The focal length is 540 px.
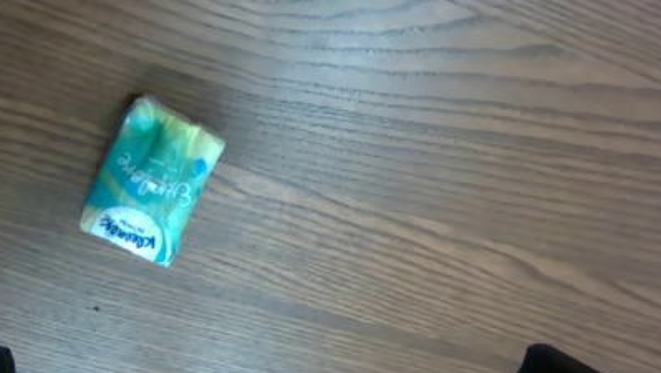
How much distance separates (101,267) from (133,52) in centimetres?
12.2

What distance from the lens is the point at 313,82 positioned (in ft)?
0.967

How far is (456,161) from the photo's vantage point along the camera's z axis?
328 millimetres

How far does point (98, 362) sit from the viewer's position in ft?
1.007

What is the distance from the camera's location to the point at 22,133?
0.862 feet

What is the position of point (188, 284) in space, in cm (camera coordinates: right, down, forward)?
(-8.4, 5.7, 30.8)

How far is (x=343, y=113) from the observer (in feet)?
0.996

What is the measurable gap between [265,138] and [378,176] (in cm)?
7.0

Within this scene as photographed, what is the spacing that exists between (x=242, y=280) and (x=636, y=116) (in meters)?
0.257

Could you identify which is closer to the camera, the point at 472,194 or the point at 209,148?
the point at 209,148

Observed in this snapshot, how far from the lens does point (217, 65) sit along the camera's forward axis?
11.01 inches

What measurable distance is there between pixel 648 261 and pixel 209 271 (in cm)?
28.6

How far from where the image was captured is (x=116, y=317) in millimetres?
303

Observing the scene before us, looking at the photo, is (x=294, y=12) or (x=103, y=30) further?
(x=294, y=12)

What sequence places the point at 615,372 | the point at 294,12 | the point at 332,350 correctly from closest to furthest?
the point at 294,12
the point at 332,350
the point at 615,372

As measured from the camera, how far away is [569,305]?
1.235ft

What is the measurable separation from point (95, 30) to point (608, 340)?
1.249 ft

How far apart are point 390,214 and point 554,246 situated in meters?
0.112

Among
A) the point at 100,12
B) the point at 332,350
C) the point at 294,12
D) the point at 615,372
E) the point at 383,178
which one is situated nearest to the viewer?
the point at 100,12

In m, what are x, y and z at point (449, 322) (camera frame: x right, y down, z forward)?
(0.074, 0.087, 0.358)

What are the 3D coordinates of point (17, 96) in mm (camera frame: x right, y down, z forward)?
(-162, -46, 258)

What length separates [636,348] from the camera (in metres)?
0.400

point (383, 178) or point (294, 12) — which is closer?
point (294, 12)
